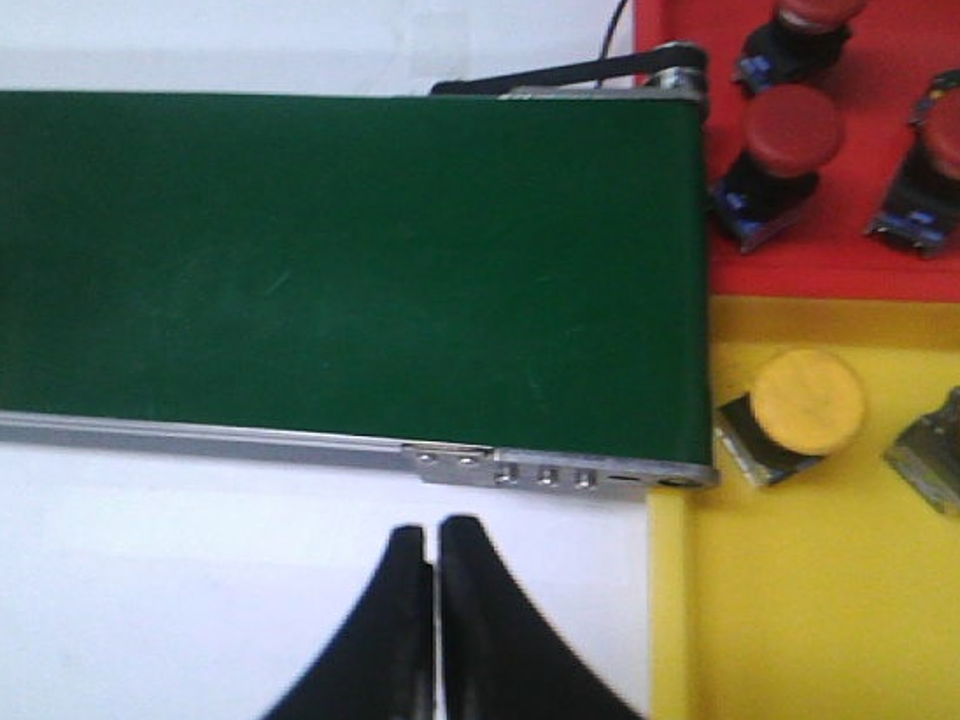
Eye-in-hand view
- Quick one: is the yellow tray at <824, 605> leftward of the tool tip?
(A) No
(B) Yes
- A
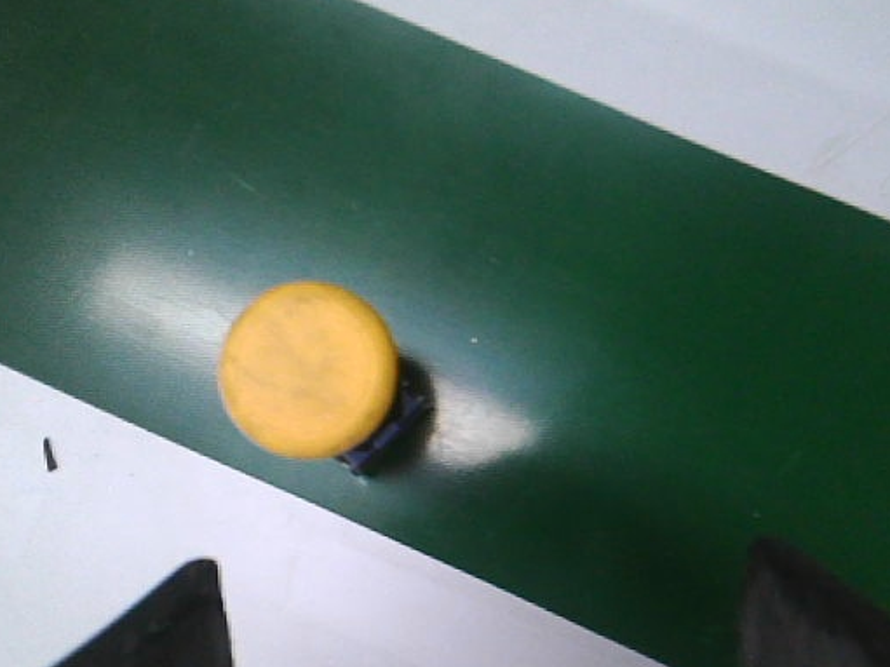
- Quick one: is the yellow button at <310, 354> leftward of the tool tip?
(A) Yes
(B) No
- A
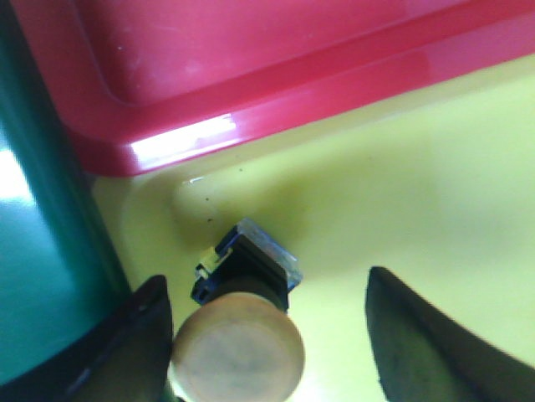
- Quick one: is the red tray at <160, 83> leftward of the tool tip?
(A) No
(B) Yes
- B
